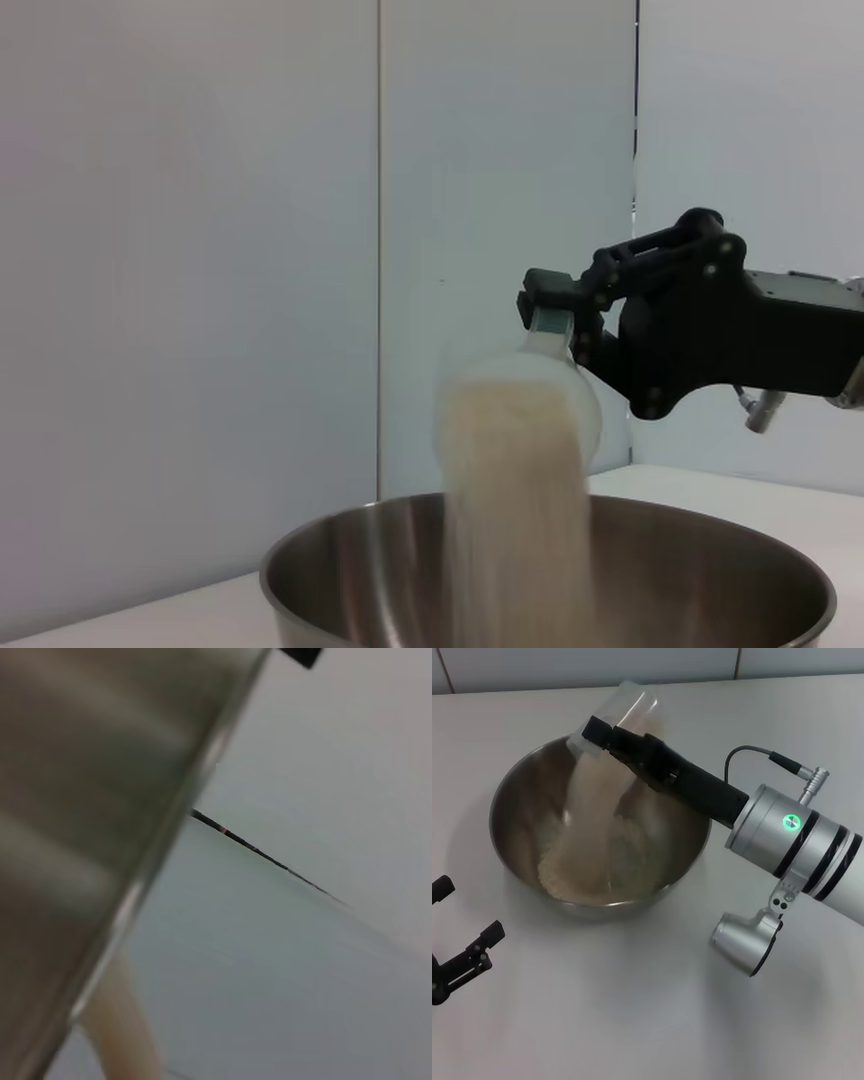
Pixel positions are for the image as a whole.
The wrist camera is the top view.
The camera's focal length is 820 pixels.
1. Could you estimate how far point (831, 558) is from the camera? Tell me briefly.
Roughly 58.8 cm from the viewpoint.
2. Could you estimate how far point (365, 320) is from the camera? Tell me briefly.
Roughly 65.2 cm from the viewpoint.
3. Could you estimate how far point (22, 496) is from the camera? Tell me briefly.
Roughly 46.7 cm from the viewpoint.
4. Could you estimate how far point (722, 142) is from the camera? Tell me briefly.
Roughly 86.6 cm from the viewpoint.
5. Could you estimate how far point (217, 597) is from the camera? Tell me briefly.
Roughly 51.7 cm from the viewpoint.
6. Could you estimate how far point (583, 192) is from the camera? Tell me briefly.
Roughly 87.1 cm from the viewpoint.
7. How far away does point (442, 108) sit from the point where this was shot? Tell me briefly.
Depth: 71.1 cm.
